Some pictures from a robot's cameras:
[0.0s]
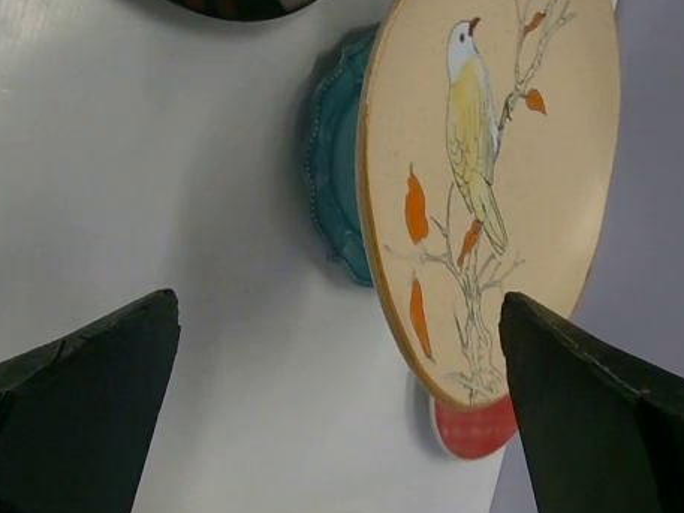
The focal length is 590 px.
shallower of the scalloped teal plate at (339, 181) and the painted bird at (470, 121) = painted bird
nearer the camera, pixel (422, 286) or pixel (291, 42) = pixel (422, 286)
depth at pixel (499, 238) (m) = 0.255
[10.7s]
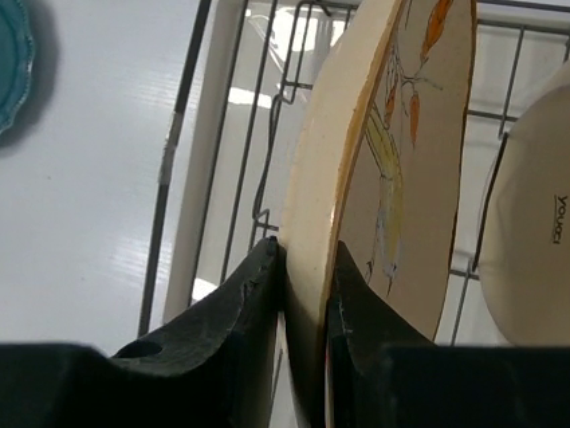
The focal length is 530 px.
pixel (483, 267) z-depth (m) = 0.296
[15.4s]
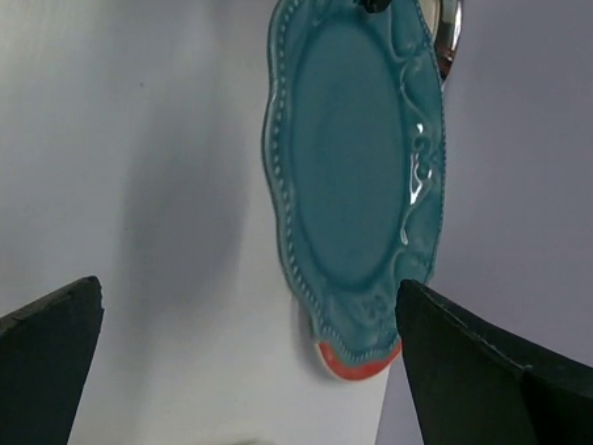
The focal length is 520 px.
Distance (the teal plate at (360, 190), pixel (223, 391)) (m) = 0.286
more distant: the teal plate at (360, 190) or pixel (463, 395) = teal plate at (360, 190)
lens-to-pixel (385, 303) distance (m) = 0.265
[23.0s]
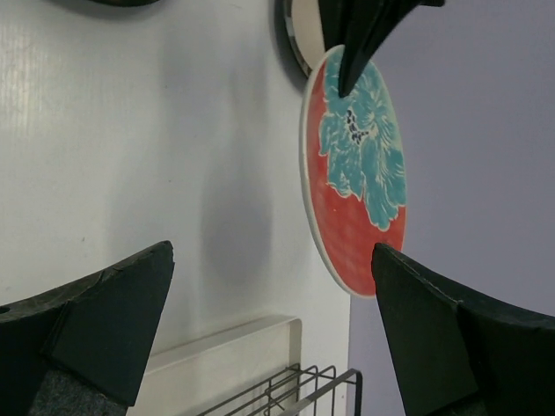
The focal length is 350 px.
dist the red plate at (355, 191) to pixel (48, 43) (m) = 0.298
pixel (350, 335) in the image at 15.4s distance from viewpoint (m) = 0.234
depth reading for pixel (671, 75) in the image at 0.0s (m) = 0.615
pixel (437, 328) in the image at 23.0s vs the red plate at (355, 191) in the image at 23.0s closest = pixel (437, 328) in the image at 23.0s
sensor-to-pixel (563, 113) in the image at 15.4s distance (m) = 0.581
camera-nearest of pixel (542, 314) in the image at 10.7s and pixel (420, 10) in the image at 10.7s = pixel (420, 10) in the image at 10.7s
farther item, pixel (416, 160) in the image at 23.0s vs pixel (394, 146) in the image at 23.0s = pixel (416, 160) in the image at 23.0s
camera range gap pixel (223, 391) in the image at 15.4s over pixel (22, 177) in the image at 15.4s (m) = 0.156
